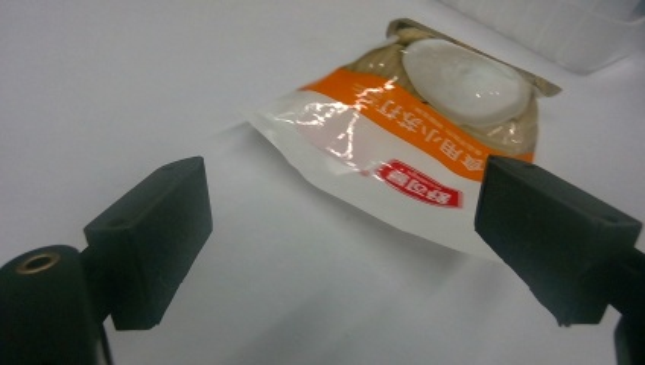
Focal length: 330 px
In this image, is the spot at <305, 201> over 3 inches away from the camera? Yes
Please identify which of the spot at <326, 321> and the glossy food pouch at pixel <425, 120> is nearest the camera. spot at <326, 321>
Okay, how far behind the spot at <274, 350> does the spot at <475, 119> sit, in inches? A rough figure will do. 5
